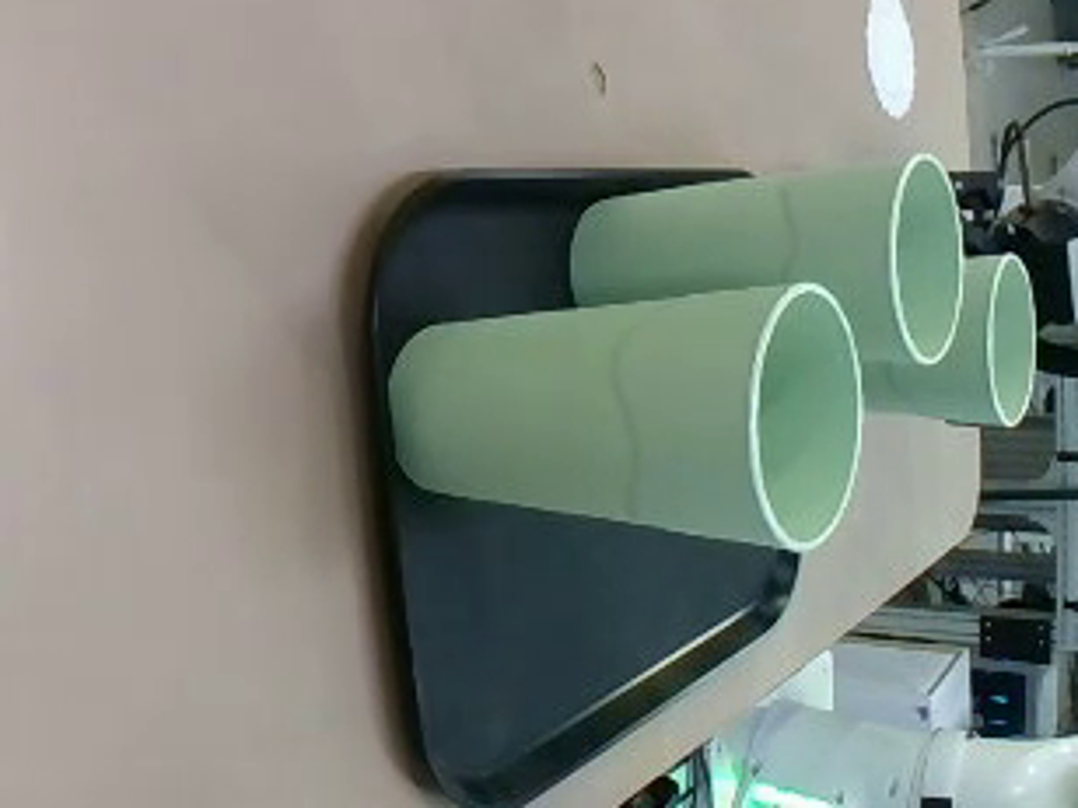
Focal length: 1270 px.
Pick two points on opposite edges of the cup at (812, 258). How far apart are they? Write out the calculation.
Physical span ≈ 16.9 cm
Endpoints: (572, 258), (960, 258)
Span in pixels = 960 − 572 = 388 px
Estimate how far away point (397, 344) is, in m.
0.464
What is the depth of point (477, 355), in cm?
44.1
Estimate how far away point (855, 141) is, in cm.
83.6
